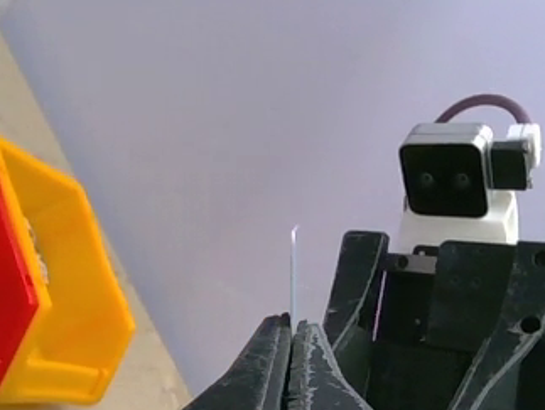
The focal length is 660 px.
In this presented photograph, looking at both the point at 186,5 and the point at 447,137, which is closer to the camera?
the point at 447,137

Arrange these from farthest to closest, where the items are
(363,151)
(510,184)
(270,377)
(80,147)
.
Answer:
1. (80,147)
2. (363,151)
3. (510,184)
4. (270,377)

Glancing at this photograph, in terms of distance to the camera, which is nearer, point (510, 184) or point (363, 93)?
point (510, 184)

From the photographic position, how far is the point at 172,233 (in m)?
0.784

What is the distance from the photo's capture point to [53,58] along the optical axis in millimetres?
819

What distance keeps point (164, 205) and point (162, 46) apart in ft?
0.614

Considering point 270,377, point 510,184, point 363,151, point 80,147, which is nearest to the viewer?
point 270,377

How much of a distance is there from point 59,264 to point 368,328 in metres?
0.338

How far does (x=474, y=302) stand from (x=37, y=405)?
0.355 m

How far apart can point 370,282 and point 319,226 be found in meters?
0.465

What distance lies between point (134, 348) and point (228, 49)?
354 mm

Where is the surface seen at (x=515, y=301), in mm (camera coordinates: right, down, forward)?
(97, 38, 255)

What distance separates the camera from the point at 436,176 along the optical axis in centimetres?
31.3

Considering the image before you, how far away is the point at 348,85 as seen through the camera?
75.4 centimetres

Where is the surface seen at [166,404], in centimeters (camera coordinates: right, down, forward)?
(-11.0, 20.8, 69.0)

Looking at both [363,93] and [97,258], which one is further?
[363,93]

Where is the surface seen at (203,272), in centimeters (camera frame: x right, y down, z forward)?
(-8.0, 7.9, 77.6)

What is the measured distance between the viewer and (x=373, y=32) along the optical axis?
2.461ft

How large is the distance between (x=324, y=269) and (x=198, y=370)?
0.191 metres

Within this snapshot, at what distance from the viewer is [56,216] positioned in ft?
1.844

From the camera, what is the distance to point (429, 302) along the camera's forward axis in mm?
296

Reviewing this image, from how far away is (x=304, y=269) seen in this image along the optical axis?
2.485 feet

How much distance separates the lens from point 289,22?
76.9 cm
